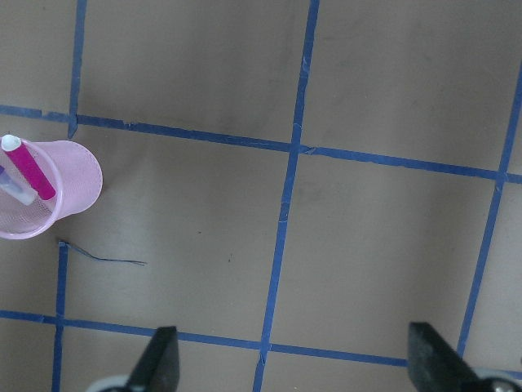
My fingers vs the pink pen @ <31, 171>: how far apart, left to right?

Left 0.217m.

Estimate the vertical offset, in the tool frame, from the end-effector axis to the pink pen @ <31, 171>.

Up 0.059m.

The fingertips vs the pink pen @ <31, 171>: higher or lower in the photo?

Lower.

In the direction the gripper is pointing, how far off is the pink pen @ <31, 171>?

0.182m.

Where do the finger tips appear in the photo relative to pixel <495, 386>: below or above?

Above.

